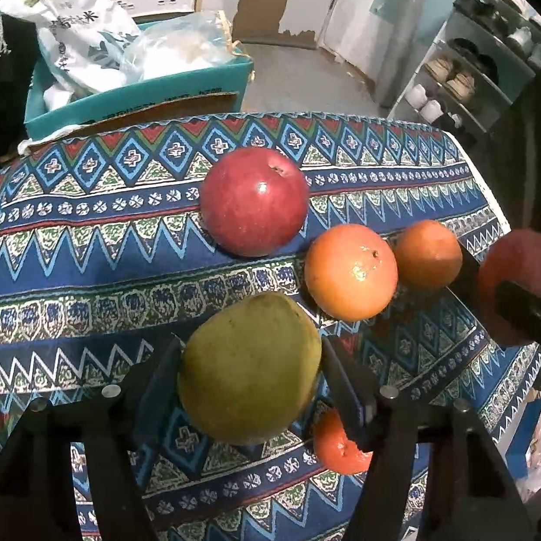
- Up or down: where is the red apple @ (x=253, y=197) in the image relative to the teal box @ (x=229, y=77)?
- Down.
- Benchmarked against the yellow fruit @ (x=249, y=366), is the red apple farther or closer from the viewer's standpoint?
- Farther.
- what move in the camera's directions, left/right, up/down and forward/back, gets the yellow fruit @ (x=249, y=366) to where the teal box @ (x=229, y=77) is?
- 2.9cm to the left, then 32.5cm up, then 24.5cm forward.
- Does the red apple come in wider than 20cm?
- Nope.
